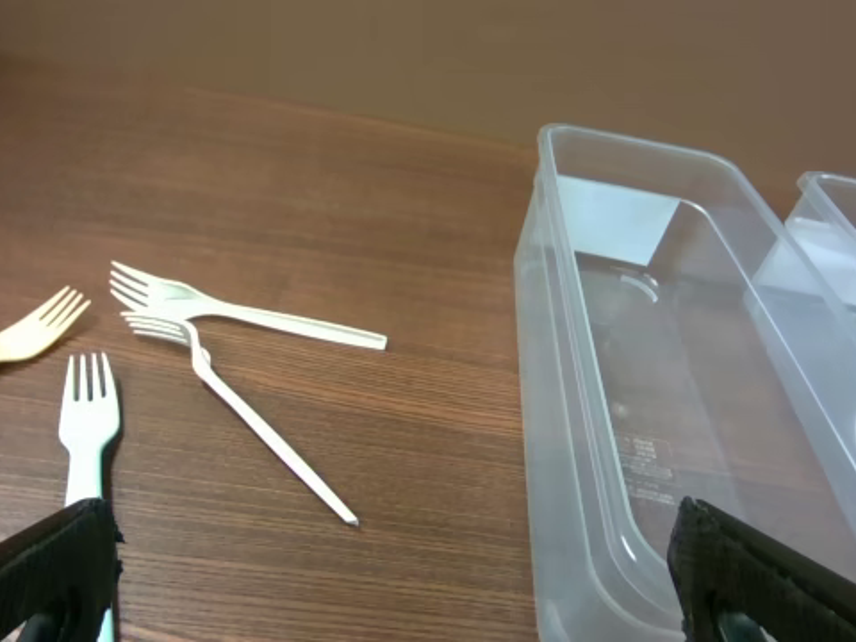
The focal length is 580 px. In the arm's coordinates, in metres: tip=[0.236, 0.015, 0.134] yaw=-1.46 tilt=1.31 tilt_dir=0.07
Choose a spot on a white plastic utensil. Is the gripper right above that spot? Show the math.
White plastic utensil: pixel (175, 330)
Spot straight below the gripper: below the image
Gap right in the image: about -0.104 m
Gap up in the image: about 0.192 m
Image right, in the arm's axes = (cos(yaw), sin(yaw)) = (cos(-1.46), sin(-1.46)) = (0.111, -0.994)
Image up, in the arm's axes = (-sin(yaw), cos(yaw)) = (0.994, 0.111)
Move = gap right * image right + gap up * image up = -0.104 * (0.111, -0.994) + 0.192 * (0.994, 0.111) = (0.179, 0.125) m
New position = tip + move = (0.236, 0.015) + (0.179, 0.125) = (0.415, 0.140) m
Distance to move = sqrt(0.179^2 + 0.125^2) = 0.218 m
Lined up (within 0.02 m)? 0.218 >= 0.02, so no
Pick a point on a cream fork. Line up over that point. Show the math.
Cream fork: pixel (36, 330)
Spot straight below the gripper: below the image
Gap right in the image: about -0.174 m
Gap up in the image: about 0.179 m
Image right, in the arm's axes = (cos(yaw), sin(yaw)) = (cos(-1.46), sin(-1.46)) = (0.111, -0.994)
Image up, in the arm's axes = (-sin(yaw), cos(yaw)) = (0.994, 0.111)
Move = gap right * image right + gap up * image up = -0.174 * (0.111, -0.994) + 0.179 * (0.994, 0.111) = (0.159, 0.193) m
New position = tip + move = (0.236, 0.015) + (0.159, 0.193) = (0.395, 0.208) m
Distance to move = sqrt(0.159^2 + 0.193^2) = 0.250 m
Lined up already (within 0.02 m)? 0.250 >= 0.02, so no
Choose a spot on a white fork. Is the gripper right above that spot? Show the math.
White fork: pixel (88, 412)
Spot straight below the gripper: below the image
Gap right in the image: about -0.127 m
Gap up in the image: about 0.128 m
Image right, in the arm's axes = (cos(yaw), sin(yaw)) = (cos(-1.46), sin(-1.46)) = (0.111, -0.994)
Image up, in the arm's axes = (-sin(yaw), cos(yaw)) = (0.994, 0.111)
Move = gap right * image right + gap up * image up = -0.127 * (0.111, -0.994) + 0.128 * (0.994, 0.111) = (0.113, 0.140) m
New position = tip + move = (0.236, 0.015) + (0.113, 0.140) = (0.349, 0.155) m
Distance to move = sqrt(0.113^2 + 0.140^2) = 0.180 m
Lined up (within 0.02 m)? 0.180 >= 0.02, so no
